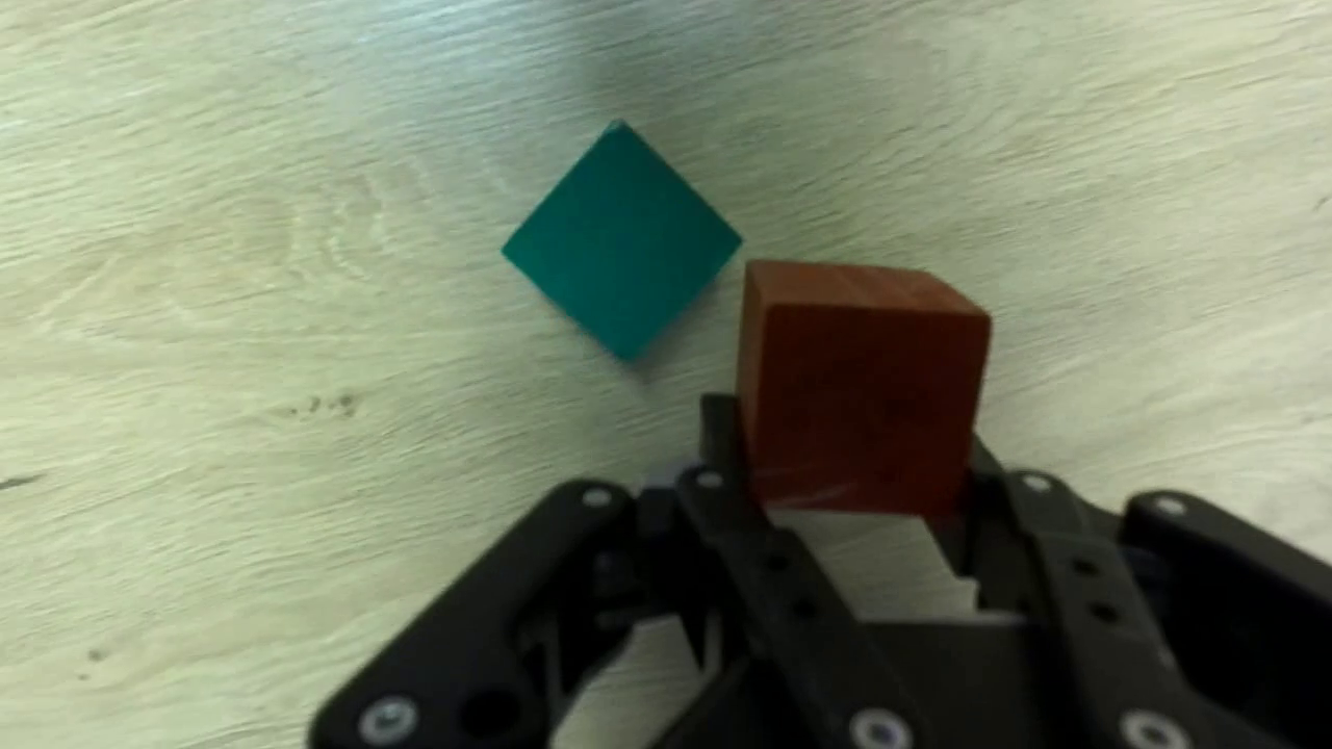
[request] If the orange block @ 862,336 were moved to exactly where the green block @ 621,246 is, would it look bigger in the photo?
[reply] no
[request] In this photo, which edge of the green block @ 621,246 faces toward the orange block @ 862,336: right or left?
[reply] right
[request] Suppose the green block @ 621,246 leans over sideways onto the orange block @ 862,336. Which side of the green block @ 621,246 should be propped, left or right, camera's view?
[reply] right
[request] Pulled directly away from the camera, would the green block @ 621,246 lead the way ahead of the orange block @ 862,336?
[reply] yes
